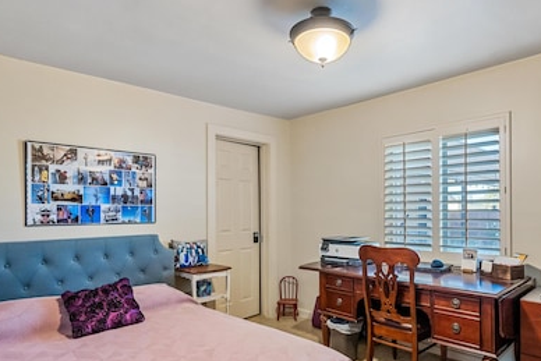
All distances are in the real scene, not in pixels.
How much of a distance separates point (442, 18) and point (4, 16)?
2.47m

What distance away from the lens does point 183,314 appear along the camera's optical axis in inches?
105

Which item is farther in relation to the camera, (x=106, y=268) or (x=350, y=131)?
(x=350, y=131)

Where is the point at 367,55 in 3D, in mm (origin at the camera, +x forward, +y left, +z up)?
(2689, -703, 877)

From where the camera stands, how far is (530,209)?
2542 millimetres

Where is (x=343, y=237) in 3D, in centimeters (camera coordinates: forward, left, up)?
(362, -74, -58)

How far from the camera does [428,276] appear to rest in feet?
8.59

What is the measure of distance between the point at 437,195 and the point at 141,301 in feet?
8.19

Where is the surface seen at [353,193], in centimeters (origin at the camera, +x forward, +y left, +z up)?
(382, -88, -14)

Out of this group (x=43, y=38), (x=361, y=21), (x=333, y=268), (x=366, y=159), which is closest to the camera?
(x=361, y=21)

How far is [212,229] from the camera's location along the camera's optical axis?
3.89m

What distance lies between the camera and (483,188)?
9.20ft

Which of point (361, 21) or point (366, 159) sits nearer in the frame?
point (361, 21)

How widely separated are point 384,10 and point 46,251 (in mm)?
2776

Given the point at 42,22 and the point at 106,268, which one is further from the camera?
the point at 106,268

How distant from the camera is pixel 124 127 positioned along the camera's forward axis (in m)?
3.44

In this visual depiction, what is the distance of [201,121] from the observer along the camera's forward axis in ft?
12.9

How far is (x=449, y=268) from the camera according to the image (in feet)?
9.41

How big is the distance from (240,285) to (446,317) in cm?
247

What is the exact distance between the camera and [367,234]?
3646 mm

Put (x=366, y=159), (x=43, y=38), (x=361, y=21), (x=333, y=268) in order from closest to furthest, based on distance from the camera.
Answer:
(x=361, y=21)
(x=43, y=38)
(x=333, y=268)
(x=366, y=159)

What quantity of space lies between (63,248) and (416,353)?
2672 millimetres

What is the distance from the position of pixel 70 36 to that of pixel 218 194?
196 cm
